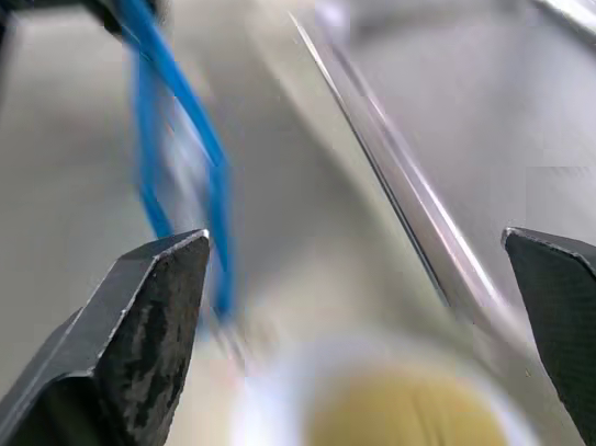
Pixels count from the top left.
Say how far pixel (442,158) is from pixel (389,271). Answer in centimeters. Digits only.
7.6
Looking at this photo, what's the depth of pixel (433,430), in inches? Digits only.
5.6
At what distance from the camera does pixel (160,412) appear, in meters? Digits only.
0.072
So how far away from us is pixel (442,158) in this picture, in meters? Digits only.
0.222
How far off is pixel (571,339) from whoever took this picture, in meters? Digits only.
0.074
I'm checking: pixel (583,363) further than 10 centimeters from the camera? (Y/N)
N.
